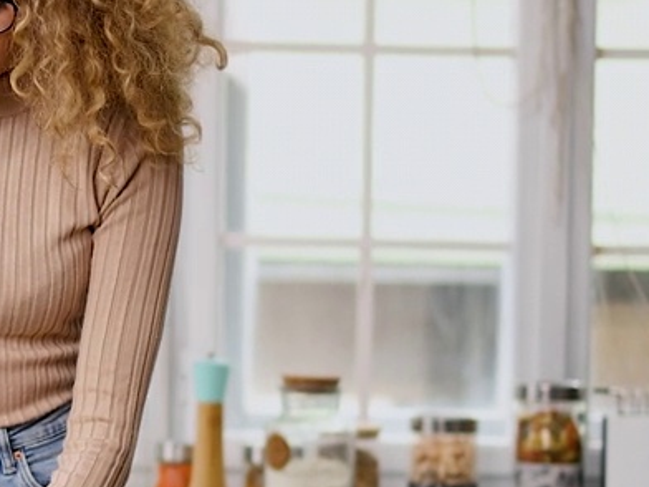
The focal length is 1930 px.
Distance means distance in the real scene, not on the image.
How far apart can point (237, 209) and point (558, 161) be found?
0.60m

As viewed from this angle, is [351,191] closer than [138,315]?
No

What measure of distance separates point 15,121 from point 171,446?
1.25 metres

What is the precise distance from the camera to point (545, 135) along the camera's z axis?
362cm

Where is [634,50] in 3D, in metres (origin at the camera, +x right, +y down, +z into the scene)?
(0.57, -0.35, 3.65)

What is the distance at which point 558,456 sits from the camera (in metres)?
3.41

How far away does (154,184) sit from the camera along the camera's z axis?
7.05ft

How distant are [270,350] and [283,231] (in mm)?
228

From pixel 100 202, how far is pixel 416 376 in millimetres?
1608

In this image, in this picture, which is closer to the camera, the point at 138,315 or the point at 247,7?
the point at 138,315

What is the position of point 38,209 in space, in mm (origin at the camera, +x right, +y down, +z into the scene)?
(-321, -39, 2158)

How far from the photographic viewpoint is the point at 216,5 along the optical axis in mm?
3618

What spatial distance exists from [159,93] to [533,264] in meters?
1.61

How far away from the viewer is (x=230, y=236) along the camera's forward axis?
364 centimetres

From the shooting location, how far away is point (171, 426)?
3.61m

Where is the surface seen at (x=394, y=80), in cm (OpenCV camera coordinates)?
(13, -30, 366)

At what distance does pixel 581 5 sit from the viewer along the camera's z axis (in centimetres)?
363

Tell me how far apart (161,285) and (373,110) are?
5.13 ft

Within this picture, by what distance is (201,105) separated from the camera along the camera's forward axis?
3.63 m

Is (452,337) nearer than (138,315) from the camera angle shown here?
No

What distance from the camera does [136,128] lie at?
85.1 inches
